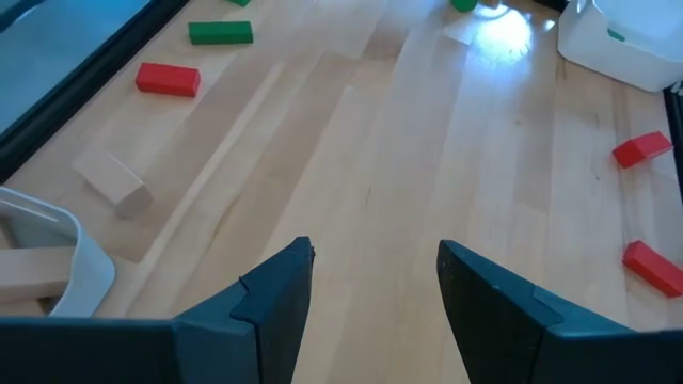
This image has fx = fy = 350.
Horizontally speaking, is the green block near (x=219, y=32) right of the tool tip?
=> no
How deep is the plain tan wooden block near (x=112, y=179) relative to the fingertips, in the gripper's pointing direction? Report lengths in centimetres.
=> 19.2 cm forward.
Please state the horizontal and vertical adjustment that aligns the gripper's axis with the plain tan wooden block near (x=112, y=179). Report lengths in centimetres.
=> You'd move 21.5 cm to the left and 3.4 cm down.
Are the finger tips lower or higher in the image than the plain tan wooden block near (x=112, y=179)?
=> The finger tips are lower in the image.
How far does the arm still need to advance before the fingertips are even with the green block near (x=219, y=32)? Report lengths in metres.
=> 0.375 m in the pointing direction.
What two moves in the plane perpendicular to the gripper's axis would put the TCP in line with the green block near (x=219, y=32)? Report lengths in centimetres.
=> The sideways and vertical offset from the gripper's axis to the green block near (x=219, y=32) is 16.8 cm to the left and 10.1 cm up.
